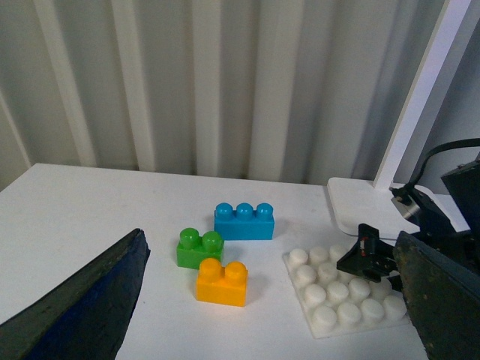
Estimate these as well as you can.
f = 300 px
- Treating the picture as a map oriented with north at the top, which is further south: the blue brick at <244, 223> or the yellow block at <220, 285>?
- the yellow block
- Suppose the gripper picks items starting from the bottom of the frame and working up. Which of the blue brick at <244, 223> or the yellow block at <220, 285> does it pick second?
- the blue brick
